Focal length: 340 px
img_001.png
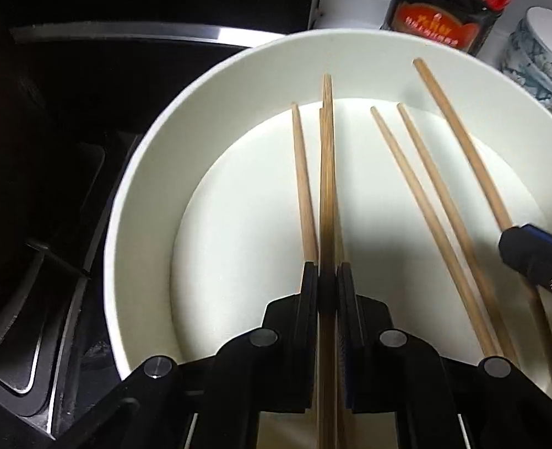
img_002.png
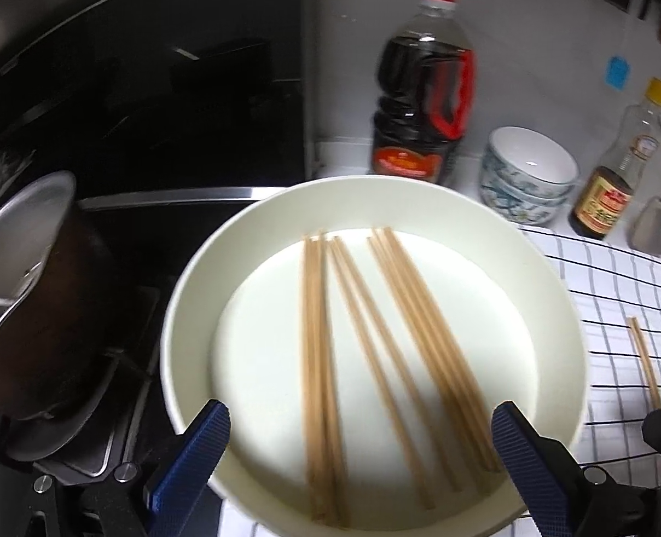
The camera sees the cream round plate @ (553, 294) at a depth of 0.223 m.
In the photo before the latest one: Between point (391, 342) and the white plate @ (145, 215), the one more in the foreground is point (391, 342).
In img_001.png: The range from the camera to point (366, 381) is 0.072 m.
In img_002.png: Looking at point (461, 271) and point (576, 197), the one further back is point (576, 197).
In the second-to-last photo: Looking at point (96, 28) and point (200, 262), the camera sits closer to point (200, 262).
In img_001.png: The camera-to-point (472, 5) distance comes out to 0.194 m.
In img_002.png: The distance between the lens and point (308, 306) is 0.268 m.
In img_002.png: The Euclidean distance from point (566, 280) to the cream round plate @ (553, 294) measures 0.132 m.
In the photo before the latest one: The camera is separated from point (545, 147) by 0.182 m.
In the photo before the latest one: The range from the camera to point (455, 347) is 0.164 m.
